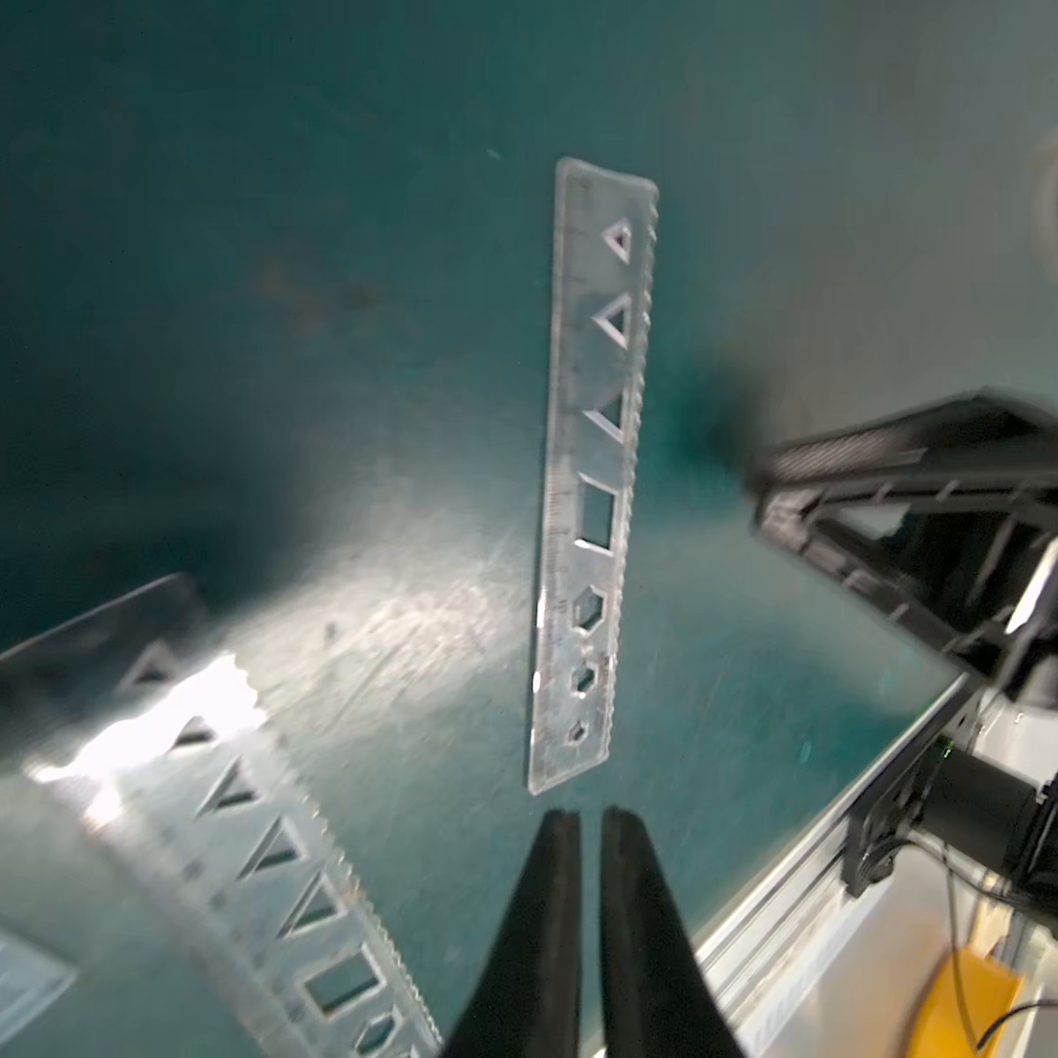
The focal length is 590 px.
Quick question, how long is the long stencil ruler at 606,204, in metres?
approximately 0.159 metres
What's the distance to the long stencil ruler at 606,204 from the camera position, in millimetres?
approximately 144 millimetres
